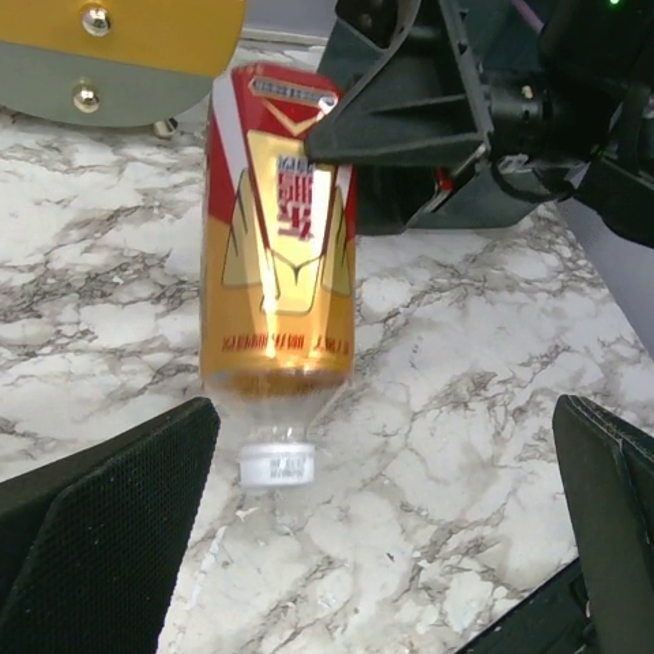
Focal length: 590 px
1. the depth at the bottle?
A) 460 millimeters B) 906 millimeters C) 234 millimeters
C
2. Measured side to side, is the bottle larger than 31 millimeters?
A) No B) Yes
B
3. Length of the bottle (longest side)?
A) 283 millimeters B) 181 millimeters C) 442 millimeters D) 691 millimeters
B
